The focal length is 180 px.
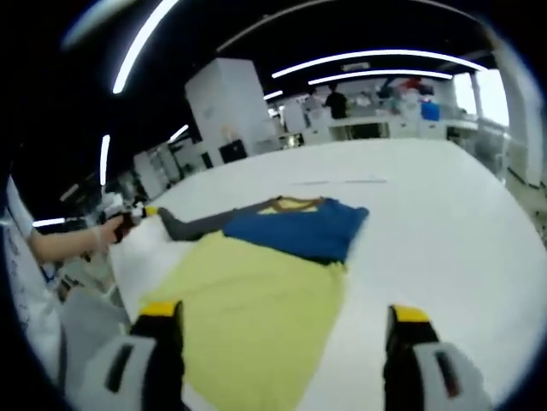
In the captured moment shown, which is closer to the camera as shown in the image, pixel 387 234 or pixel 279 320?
pixel 279 320

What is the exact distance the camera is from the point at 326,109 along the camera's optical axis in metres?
2.109

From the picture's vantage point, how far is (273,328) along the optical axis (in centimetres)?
19.1

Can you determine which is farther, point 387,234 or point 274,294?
point 387,234

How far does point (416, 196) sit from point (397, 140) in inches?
24.91

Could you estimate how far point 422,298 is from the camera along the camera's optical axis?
0.153 m

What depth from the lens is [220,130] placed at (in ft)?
8.673

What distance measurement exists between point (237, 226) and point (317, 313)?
29.3cm

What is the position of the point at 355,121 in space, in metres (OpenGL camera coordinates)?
(0.992, 1.337, -1.979)

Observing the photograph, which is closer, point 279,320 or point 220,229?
point 279,320

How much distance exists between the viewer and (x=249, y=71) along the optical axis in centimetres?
248.0

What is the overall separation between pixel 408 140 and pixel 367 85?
18.586 ft

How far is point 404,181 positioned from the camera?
15.25 inches

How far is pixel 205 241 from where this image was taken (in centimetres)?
41.7

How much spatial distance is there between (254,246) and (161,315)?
0.890 feet

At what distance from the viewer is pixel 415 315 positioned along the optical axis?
0.234 feet

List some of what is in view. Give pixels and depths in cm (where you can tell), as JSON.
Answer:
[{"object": "garment", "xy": [253, 304], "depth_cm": 23.0}, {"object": "broad white table", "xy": [444, 223]}]

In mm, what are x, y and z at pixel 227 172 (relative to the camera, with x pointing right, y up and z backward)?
(-348, 314, -1090)
